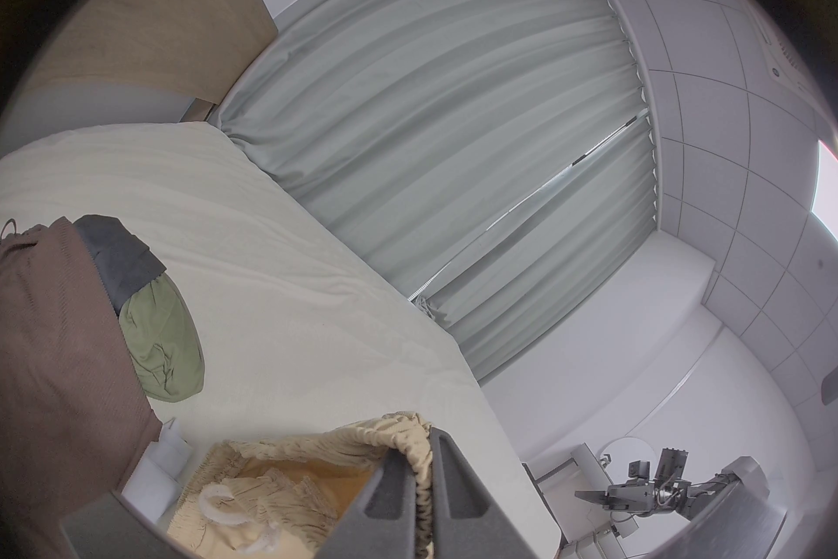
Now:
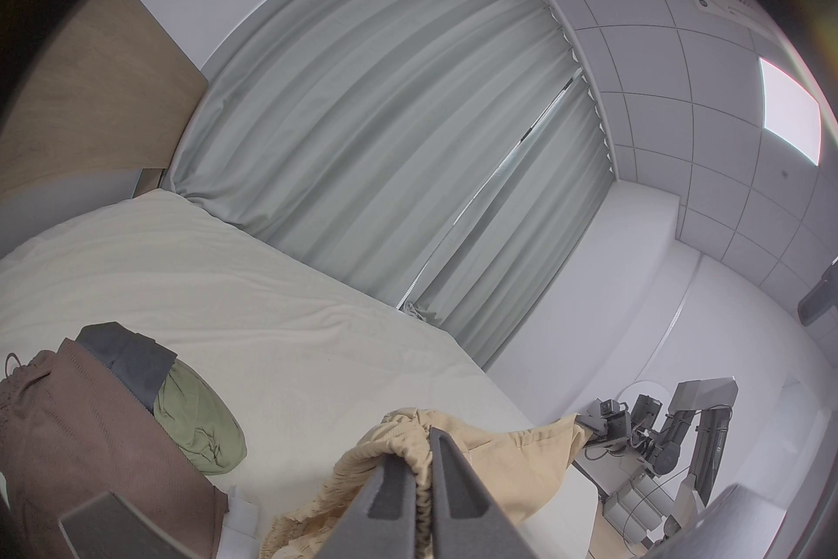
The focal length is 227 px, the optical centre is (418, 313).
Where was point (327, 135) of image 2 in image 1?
[382, 109]
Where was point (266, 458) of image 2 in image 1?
[221, 400]
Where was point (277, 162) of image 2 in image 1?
[326, 124]
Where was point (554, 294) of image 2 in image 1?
[569, 327]
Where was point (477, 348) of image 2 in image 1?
[478, 361]
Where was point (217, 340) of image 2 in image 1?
[213, 270]
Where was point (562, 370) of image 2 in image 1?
[557, 405]
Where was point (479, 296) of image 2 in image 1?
[494, 309]
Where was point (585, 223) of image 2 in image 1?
[616, 264]
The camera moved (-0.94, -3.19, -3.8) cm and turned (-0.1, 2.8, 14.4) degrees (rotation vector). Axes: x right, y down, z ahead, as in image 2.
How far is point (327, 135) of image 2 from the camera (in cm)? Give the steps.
In image 1: (382, 109)
Lens distortion: too large to triangulate
Estimated depth ≈ 78.5 cm
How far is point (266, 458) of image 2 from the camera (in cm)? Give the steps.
In image 1: (221, 400)
Lens distortion: too large to triangulate
Estimated depth ≈ 23.6 cm
